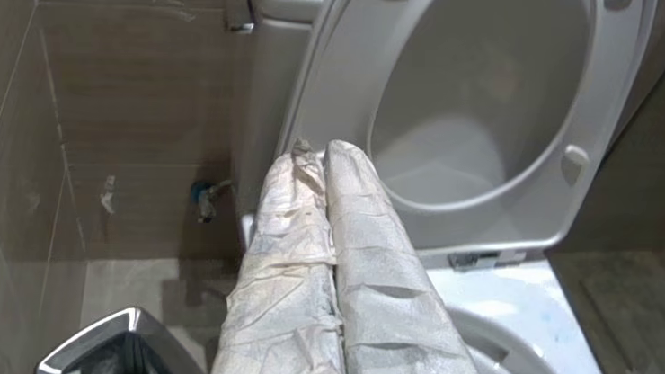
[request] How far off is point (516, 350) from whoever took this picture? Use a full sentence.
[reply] Measured from the camera, point (516, 350) is 74.6 centimetres away.
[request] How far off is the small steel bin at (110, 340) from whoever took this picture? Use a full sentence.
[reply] Measured from the camera, the small steel bin at (110, 340) is 77.1 centimetres away.
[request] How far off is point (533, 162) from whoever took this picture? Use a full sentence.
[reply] Measured from the camera, point (533, 162) is 69.3 centimetres away.
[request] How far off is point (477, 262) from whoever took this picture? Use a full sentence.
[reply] Measured from the camera, point (477, 262) is 77.2 centimetres away.
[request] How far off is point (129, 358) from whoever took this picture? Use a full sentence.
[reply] Measured from the camera, point (129, 358) is 82.3 centimetres away.
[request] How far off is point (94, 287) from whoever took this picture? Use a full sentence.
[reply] Measured from the camera, point (94, 287) is 116.9 centimetres away.
